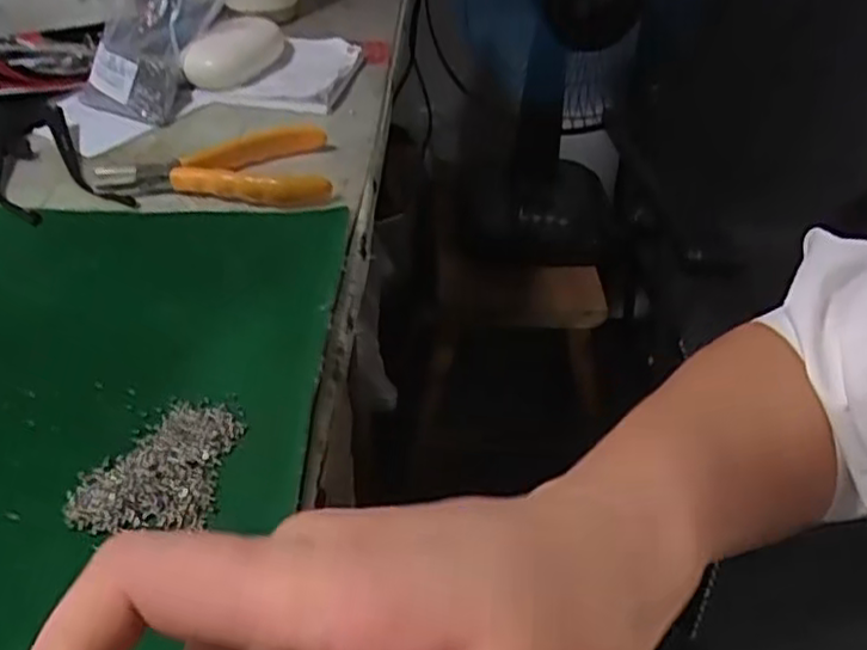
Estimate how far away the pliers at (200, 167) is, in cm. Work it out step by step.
Edge pixels: (91, 180), (330, 181)
Real size across the line of sight ≈ 15.1 cm
Size in pixels = √((330 − 91)² + (181 − 180)²) = 239 px
Focal length ≈ 780 px
Distance from the camera = focal length × real size / size in pixels = 780 × 15.1 / 239 = 49.3 cm
